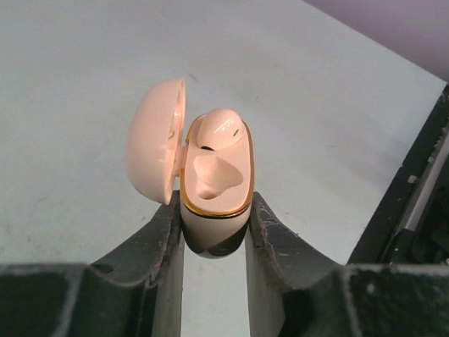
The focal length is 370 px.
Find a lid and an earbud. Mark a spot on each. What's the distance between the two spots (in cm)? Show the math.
Lid: pixel (158, 118), depth ~ 10.6 cm
Earbud: pixel (221, 125), depth ~ 12.3 cm
Offset in the image plane ~ 1.8 cm
Depth offset = 12.3 - 10.6 = 1.7 cm
Total distance = sqrt(offset in the image plane**2 + depth offset**2) = sqrt(1.8**2 + 1.7**2) = 2.5 cm
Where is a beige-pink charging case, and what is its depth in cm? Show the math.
Pixel: (216, 172)
Opposite edges: (141, 102), (248, 219)
Apparent size = sqrt((248 - 141)**2 + (219 - 102)**2) = 159 px
Physical size ~ 4.8 cm
Distance from the camera = focal length * physical size / apparent size = 370 * 4.8 / 159 = 11.2 cm
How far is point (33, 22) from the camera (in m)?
0.464
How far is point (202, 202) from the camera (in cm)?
10.4
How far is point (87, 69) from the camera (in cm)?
43.1
